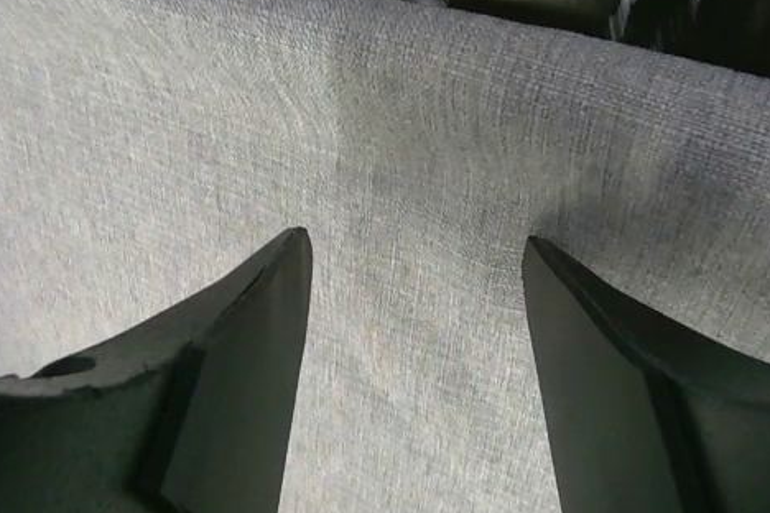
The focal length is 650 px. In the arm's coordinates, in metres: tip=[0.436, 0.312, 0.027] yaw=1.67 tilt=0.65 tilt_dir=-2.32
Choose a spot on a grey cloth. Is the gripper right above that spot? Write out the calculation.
Grey cloth: at (109, 122)
Where the gripper would land: (431, 229)
Error right in the picture: about -0.110 m
Error up in the picture: about 0.013 m
Picture right, in the arm's axes = (cos(yaw), sin(yaw)) = (cos(1.67), sin(1.67)) = (-0.099, 0.995)
Picture up, in the arm's axes = (-sin(yaw), cos(yaw)) = (-0.995, -0.099)
Move = error right * picture right + error up * picture up = -0.110 * (-0.099, 0.995) + 0.013 * (-0.995, -0.099) = (-0.002, -0.111) m
Target = tip + move = (0.436, 0.312) + (-0.002, -0.111) = (0.434, 0.201) m
Distance to move = sqrt((-0.002)^2 + (-0.111)^2) = 0.111 m
Lined up (within 0.02 m)? 0.111 >= 0.02, so no
